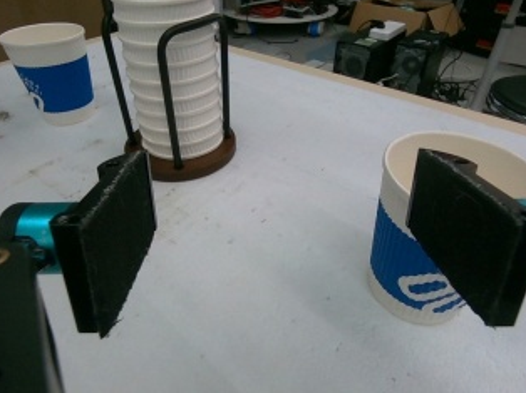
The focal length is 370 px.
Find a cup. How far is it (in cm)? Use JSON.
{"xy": [44, 45], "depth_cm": 34.2}
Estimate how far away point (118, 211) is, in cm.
8.4
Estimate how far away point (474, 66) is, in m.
2.335
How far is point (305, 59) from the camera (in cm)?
247.4
